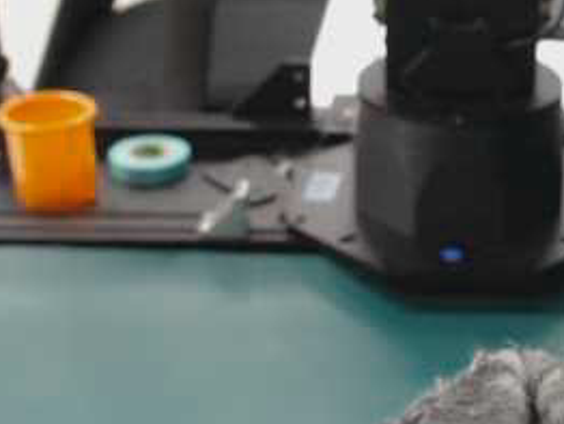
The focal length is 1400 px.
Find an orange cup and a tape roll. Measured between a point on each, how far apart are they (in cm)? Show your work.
Orange cup: at (48, 147), depth ≈ 86.8 cm
Tape roll: at (149, 158), depth ≈ 94.1 cm
Difference in the image plane ≈ 4.8 cm
Depth difference = 94.1 - 86.8 = 7.3 cm
Total distance = √(difference in the image plane² + depth difference²) = √(4.8² + 7.3²) = 8.7 cm
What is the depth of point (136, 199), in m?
0.912
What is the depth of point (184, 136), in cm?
98.2
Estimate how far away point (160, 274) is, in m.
0.830
